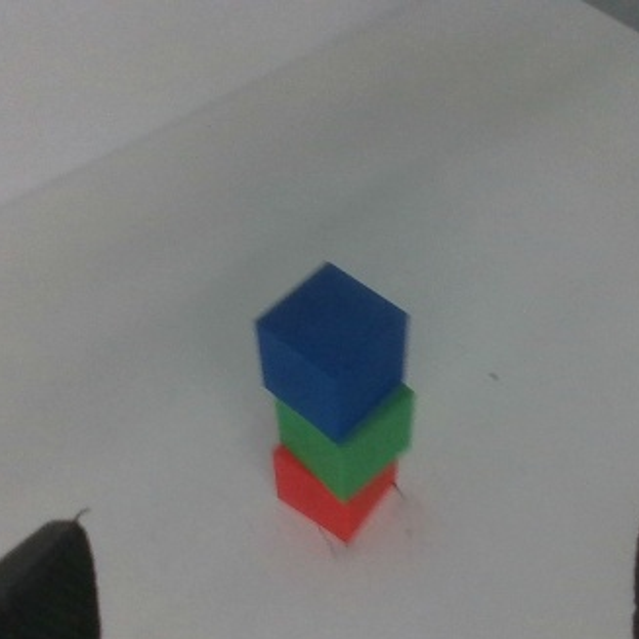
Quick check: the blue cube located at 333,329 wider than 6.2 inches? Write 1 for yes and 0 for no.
0
